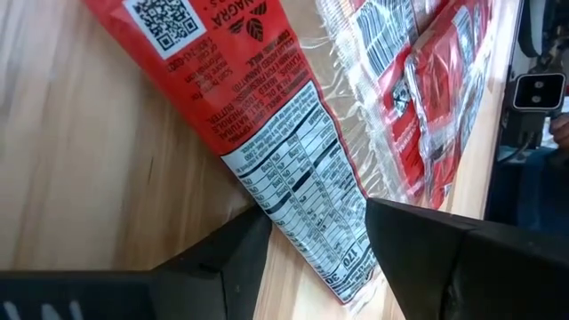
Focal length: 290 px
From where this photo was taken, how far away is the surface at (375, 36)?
0.130 m
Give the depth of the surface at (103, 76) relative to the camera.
0.073 m
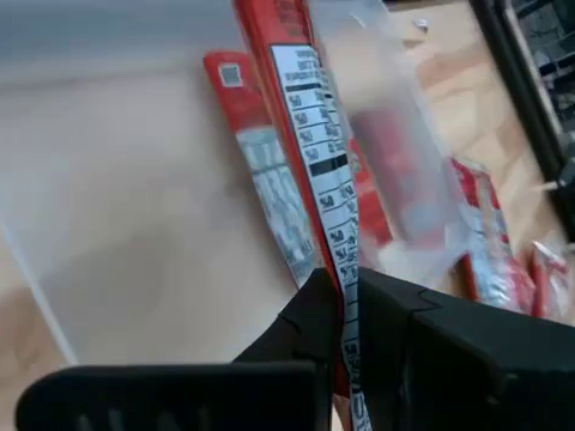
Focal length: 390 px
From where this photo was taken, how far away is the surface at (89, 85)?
0.226 m
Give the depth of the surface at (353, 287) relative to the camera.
0.089 m
